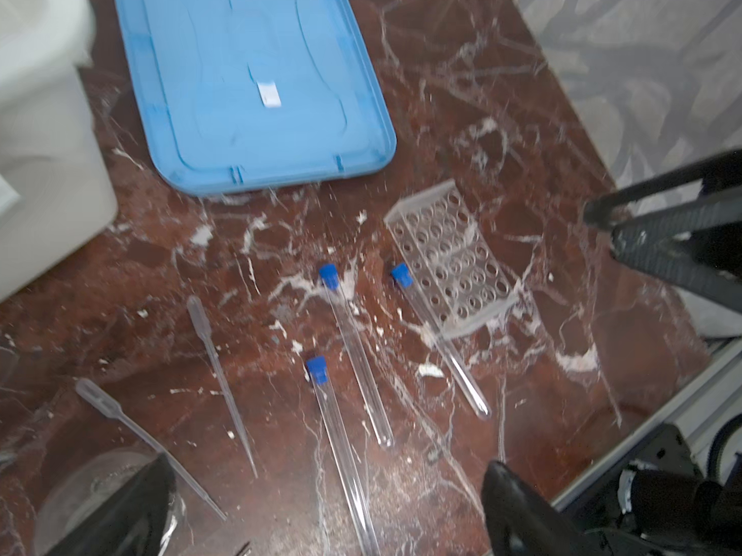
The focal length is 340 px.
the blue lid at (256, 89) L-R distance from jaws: Left 0.064 meters
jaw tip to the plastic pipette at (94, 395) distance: 0.229 meters
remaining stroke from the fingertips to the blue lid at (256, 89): 0.339 meters
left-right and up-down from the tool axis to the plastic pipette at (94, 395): Left 0.165 meters, down 0.090 meters
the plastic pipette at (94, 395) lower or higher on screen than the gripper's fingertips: Higher
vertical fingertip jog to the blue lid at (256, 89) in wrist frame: Up 0.101 meters
